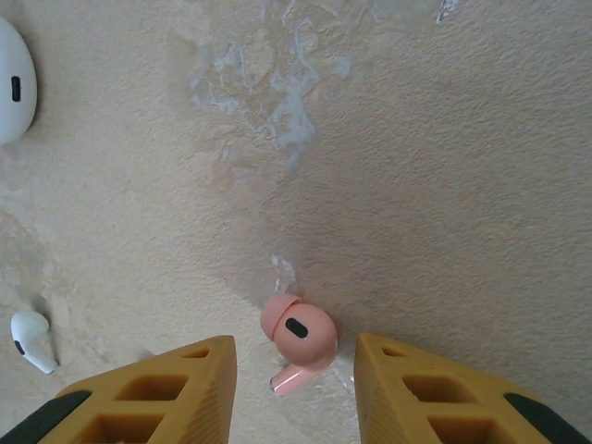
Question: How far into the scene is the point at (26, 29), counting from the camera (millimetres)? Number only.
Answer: 137

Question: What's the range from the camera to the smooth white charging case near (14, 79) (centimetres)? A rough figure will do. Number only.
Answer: 13

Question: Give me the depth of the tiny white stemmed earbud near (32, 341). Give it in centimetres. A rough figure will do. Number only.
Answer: 17

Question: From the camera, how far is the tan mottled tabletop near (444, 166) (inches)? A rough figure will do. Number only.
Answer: 3

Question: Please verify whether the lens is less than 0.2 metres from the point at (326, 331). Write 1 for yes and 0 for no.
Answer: 1

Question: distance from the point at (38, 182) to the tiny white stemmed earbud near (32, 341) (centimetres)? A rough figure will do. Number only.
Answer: 7

